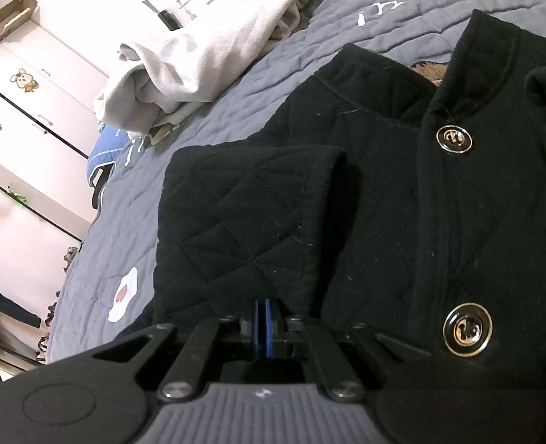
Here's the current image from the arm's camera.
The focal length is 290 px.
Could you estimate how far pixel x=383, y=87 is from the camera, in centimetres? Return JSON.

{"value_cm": 14.8}

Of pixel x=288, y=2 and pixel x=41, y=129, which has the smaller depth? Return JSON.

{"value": "pixel x=288, y=2"}

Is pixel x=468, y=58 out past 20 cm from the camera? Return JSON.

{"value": false}

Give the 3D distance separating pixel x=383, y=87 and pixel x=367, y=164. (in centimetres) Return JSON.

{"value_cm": 5.0}

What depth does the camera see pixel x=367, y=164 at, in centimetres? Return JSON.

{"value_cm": 15.0}

